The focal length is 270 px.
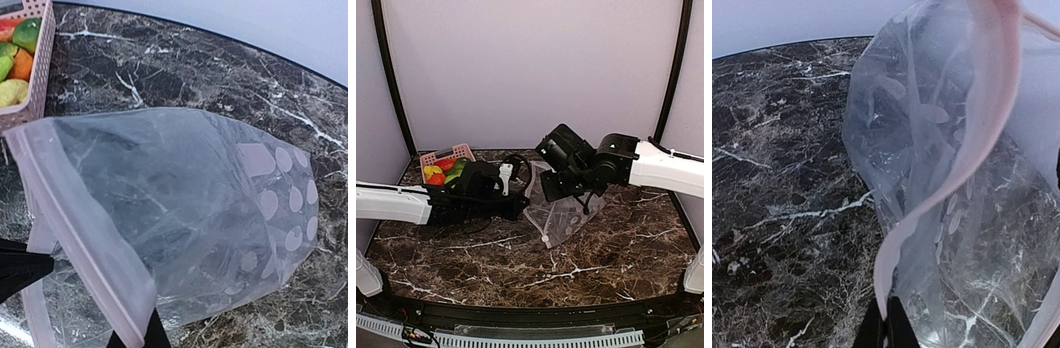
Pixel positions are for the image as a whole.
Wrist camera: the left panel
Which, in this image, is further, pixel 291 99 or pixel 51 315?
pixel 291 99

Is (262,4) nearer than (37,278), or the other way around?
(37,278)

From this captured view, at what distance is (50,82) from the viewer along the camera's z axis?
1.343ft

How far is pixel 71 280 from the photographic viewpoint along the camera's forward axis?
0.303 metres

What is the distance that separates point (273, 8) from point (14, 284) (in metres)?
0.549

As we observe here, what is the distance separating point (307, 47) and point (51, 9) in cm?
50.2

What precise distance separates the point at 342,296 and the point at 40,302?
40.2 cm

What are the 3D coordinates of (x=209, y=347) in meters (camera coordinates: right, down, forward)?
(0.050, 0.215, 0.293)

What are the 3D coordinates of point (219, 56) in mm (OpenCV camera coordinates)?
(88, -213, 466)

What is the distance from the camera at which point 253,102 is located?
43.4 cm

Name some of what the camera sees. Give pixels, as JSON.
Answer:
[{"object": "zip-top bag", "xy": [209, 213]}]

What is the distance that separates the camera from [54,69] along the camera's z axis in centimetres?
42.0

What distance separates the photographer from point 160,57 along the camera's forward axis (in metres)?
0.449

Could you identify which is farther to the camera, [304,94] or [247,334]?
[304,94]

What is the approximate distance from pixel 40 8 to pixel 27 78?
17.8 centimetres

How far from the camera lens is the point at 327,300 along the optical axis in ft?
1.077

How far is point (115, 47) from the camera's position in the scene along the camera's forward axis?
1.473 ft

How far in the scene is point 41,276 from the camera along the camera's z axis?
0.146m
